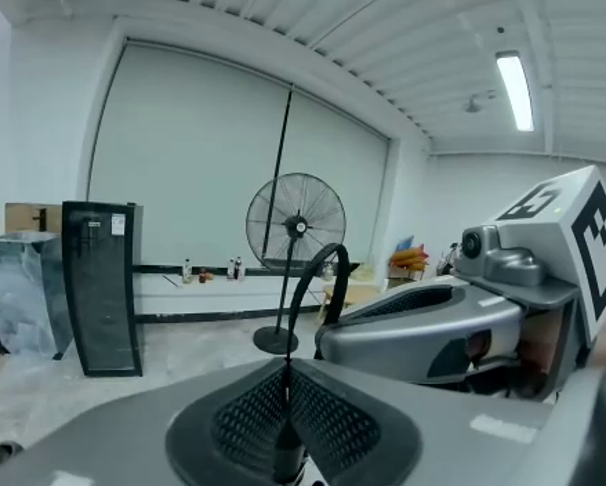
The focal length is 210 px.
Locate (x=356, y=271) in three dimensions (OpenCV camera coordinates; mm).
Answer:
(795, 409, 3011)

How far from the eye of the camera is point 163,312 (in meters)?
1.548

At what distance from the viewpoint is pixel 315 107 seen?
7.330 ft

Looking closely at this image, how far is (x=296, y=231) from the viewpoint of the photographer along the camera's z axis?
1.613 m

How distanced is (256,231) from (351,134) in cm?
199.0

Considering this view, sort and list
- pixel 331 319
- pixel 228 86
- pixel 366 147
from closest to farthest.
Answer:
pixel 331 319
pixel 228 86
pixel 366 147

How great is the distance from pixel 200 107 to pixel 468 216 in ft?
13.133

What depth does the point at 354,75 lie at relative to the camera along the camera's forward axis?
2.203 m

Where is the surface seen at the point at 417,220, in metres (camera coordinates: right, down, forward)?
(2.063, -0.431, 3.554)

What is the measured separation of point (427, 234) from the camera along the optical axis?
11.722 feet

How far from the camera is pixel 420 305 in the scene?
0.134 m

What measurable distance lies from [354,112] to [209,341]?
10.096ft

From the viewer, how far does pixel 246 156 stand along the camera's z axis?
1.908 m

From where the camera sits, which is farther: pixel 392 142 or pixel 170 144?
pixel 392 142

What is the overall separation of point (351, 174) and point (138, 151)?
7.829 feet

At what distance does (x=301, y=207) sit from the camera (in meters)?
1.599

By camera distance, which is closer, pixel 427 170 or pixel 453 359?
pixel 453 359

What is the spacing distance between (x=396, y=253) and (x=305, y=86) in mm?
2727

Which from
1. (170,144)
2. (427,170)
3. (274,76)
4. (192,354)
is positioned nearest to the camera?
(192,354)

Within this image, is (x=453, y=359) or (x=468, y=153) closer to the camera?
(x=453, y=359)

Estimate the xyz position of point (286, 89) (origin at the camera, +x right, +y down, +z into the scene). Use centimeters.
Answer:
(-15.1, -167.3, 199.9)

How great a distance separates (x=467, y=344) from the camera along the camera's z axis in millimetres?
86

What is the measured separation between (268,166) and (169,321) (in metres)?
1.776
